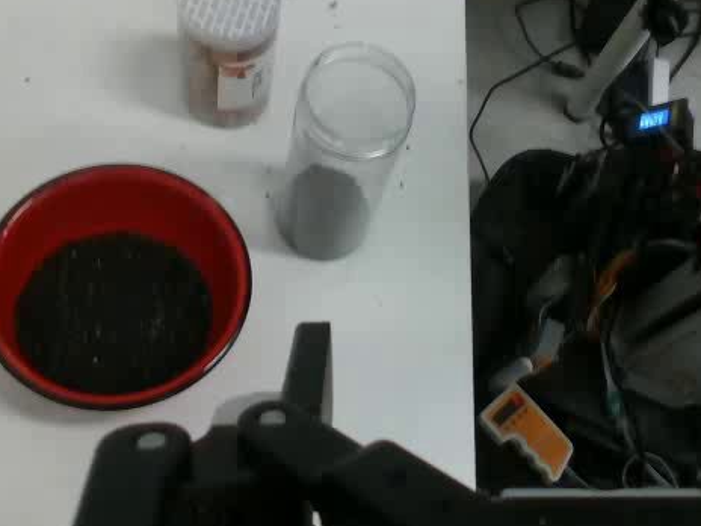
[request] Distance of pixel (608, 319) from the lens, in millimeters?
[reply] 961
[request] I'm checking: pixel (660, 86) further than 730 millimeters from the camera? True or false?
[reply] True
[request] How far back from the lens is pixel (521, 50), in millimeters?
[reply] 1396
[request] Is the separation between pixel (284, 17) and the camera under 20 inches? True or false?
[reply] False
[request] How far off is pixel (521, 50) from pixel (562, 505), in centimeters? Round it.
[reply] 135
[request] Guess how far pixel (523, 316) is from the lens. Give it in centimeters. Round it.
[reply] 106
